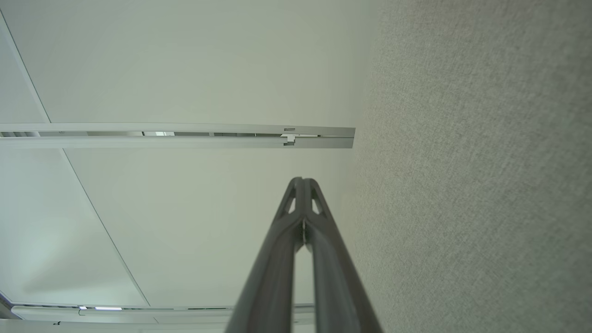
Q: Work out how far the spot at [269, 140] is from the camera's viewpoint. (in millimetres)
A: 693 millimetres
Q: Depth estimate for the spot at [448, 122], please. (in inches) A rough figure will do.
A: 7 inches
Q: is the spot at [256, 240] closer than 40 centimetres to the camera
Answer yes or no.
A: No
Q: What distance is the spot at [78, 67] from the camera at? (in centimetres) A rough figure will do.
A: 56 centimetres
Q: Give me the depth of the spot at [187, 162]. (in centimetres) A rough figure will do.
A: 69 centimetres
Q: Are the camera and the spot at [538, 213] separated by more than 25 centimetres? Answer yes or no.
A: No
